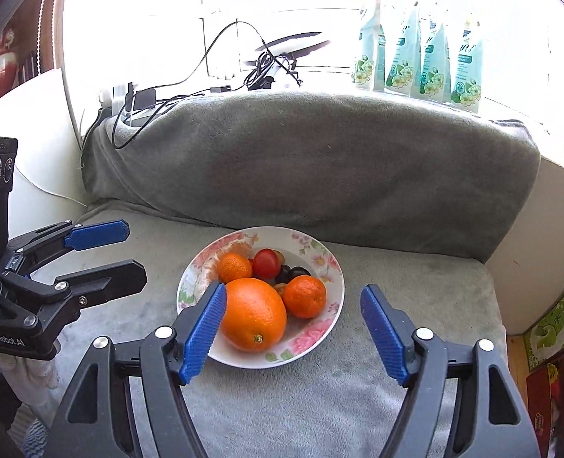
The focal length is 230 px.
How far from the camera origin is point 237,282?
202mm

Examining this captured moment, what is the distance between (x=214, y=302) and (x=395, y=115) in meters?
0.220

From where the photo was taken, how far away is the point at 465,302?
0.208 m

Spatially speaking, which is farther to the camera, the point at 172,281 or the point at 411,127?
the point at 172,281

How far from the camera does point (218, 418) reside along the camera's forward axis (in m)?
0.152

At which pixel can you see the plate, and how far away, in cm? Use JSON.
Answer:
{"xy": [328, 320], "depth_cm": 19.9}

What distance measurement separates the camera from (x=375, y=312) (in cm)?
8.9

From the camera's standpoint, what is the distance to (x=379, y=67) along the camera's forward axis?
11.40 inches

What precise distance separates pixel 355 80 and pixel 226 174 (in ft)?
0.887

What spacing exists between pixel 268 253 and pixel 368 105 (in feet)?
0.602

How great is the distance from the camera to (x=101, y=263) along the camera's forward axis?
12.30 inches

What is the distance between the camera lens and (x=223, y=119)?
24.2 cm

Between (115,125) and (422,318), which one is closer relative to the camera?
(422,318)

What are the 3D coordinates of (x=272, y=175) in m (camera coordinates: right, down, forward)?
(-0.012, -0.064, 0.277)

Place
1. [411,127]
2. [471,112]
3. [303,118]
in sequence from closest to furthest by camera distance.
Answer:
1. [411,127]
2. [303,118]
3. [471,112]

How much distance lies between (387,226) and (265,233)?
0.509 feet

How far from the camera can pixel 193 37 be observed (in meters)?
0.679

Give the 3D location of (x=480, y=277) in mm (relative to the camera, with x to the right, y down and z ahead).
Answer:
(267, 67, 227)
